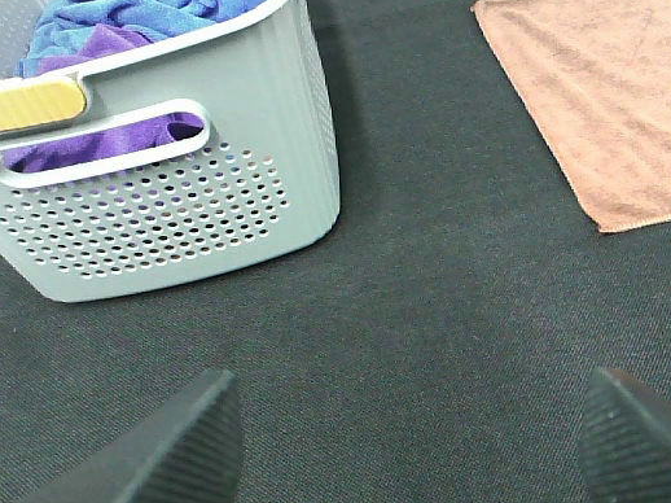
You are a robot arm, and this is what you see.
Q: How much approach distance remains between the fingertips and the white bin @ (238,195) in cm?
A: 30.4 centimeters
Q: left or right to line up w/ the white bin @ (238,195)?
A: left
